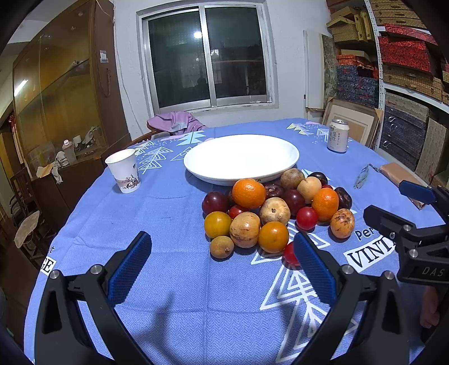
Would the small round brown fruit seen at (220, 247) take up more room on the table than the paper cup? No
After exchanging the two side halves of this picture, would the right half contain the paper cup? Yes
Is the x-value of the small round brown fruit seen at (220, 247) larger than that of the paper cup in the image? Yes
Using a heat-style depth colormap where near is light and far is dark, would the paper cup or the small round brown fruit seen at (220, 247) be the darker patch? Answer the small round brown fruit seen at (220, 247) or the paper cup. The paper cup
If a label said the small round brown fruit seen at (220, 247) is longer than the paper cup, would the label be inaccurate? Yes
